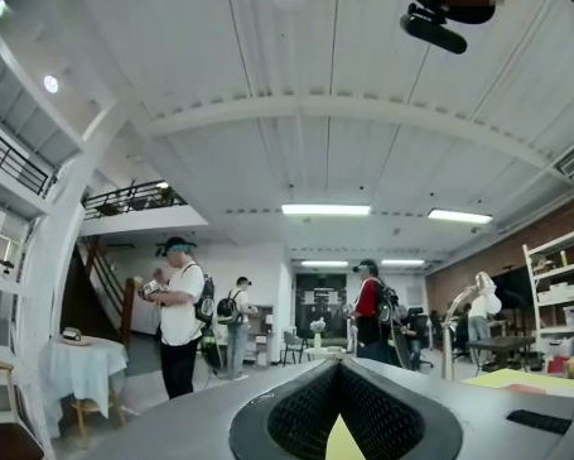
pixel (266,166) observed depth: 2.5 meters.
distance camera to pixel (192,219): 3.8 meters.
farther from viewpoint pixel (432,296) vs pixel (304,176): Pixel (432,296).
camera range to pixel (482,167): 1.7 meters.
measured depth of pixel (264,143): 2.2 meters.
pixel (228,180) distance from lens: 2.9 meters.
